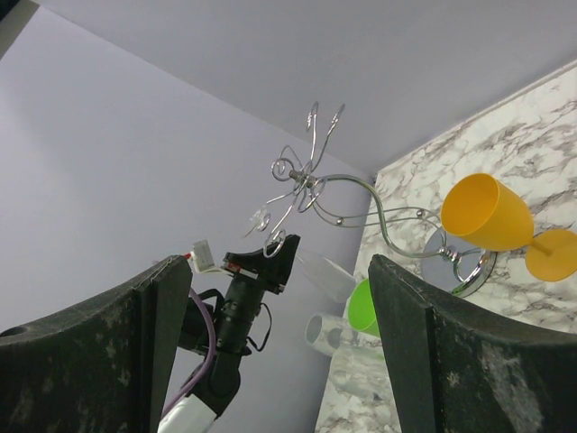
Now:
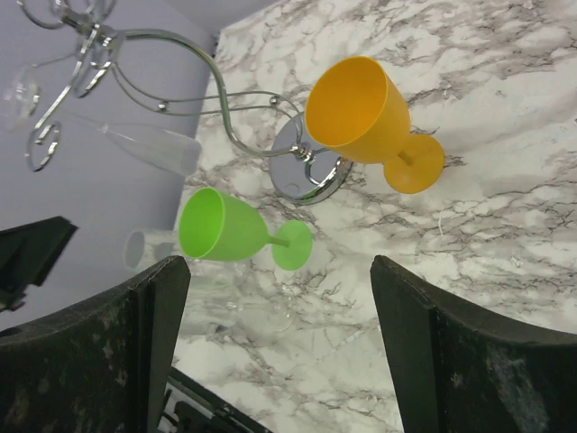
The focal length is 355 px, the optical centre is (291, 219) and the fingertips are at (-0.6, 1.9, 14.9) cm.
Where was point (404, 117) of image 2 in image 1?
[522, 211]
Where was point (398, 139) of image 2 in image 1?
[522, 230]
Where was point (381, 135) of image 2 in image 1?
[502, 226]
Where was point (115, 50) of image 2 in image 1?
[321, 187]
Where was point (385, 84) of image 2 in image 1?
[497, 187]
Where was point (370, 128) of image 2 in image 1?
[488, 220]
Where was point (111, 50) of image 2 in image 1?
[315, 188]
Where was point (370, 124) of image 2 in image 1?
[487, 217]
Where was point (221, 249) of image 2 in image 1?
[376, 325]
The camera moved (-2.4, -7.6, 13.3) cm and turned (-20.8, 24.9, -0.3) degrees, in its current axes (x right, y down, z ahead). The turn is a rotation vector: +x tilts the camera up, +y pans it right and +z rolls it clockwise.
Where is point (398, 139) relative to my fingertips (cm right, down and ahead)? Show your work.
Match in image 1: (522, 230)
Lens distortion: small
With the camera's turn undone = (522, 230) rotated by (20.8, -24.9, 0.3) degrees = (347, 104)
Parallax in x = 347 - 398 = -51 px
Pixels from centre = 347 - 291 = 56 px
Depth = (focal length · move right - pixels from centre · move ahead) / parallax = (355 · (-2.4) - 56 · 13.3) / (-51) = (-852 - 744.8) / (-51) = -1596.8 / (-51) = 31.3 cm
Right of the camera = (x - centre x) · depth / focal length = (398 - 291) · 31.3 / 355 = 9.4 cm
Down from the camera = (y - centre y) · depth / focal length = (139 - 219) · 31.3 / 355 = -7.1 cm
From the fingertips = (right, down, depth) - fingertips = (9.4, -7.1, 31.3) - (-0.6, 1.9, 14.9) = (10.0, -9.0, 16.4) cm
Between the fingers? no
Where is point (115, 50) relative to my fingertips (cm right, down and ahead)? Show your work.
Match in image 1: (321, 187)
Lens distortion: small, but there's too little parallax to triangulate reliably
Depth by eye ≈ 28.8 cm
Right of the camera ≈ -14.5 cm
Down from the camera ≈ -13.9 cm
From the fingertips = (right, down, depth) - fingertips = (-14.5, -13.9, 28.8) - (-0.6, 1.9, 14.9) = (-13.9, -15.8, 13.9) cm
Between the fingers? no
